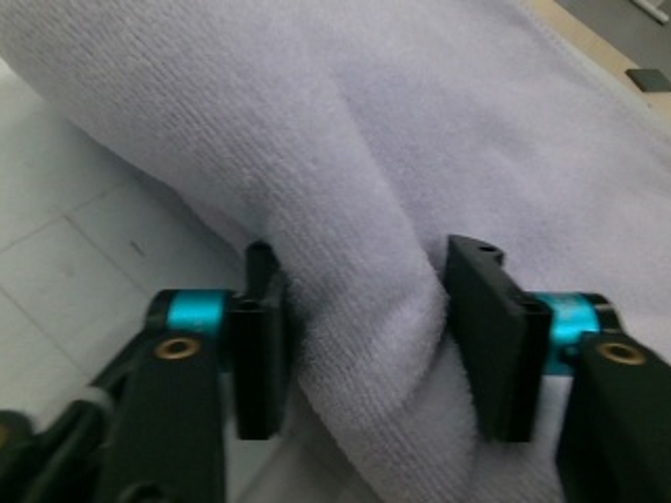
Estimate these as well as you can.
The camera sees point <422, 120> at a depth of 0.139 meters.
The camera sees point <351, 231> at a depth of 0.082 meters.
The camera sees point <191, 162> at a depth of 0.080 meters.
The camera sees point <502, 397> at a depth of 0.074 meters.
